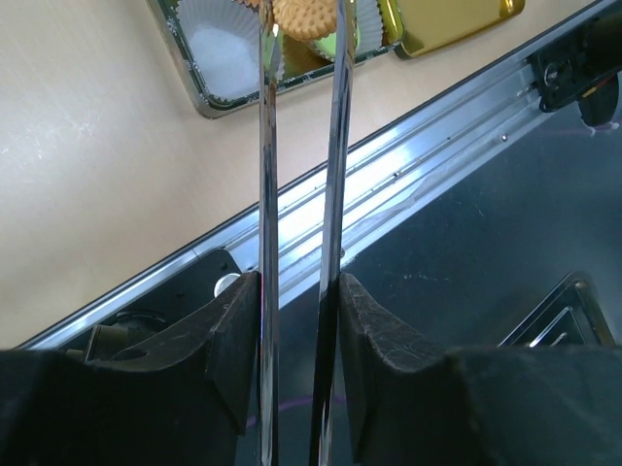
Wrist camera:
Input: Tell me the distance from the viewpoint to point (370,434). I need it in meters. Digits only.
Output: 0.073
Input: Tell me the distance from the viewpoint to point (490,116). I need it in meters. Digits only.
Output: 0.419
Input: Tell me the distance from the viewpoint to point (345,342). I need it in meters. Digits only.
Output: 0.113
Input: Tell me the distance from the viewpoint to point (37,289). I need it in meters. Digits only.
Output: 0.267
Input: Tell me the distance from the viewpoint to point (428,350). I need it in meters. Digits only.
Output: 0.074
